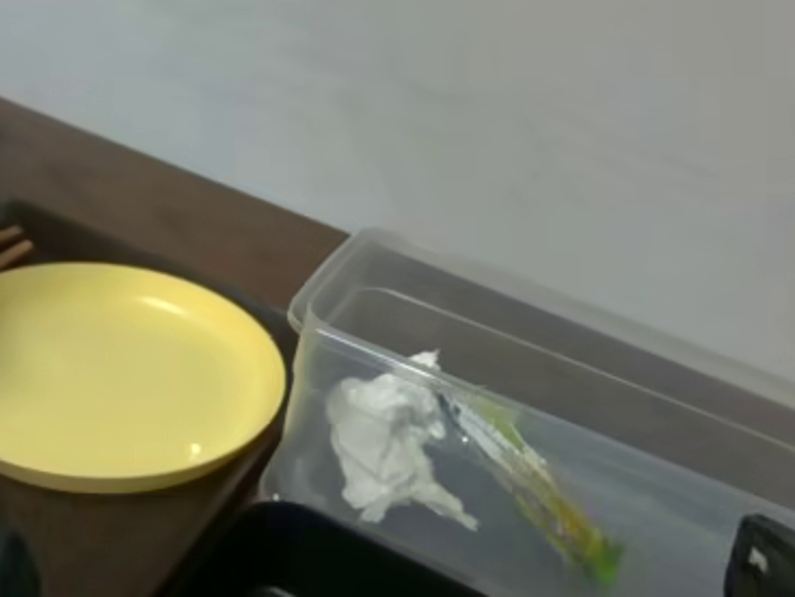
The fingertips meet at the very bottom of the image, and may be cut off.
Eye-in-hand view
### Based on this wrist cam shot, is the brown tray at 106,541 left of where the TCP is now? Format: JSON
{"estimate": true}

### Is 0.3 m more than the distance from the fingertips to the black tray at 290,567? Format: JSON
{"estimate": true}

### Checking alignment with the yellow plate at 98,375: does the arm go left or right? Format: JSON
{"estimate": "left"}

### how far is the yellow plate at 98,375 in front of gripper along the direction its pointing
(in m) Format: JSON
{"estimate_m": 0.255}

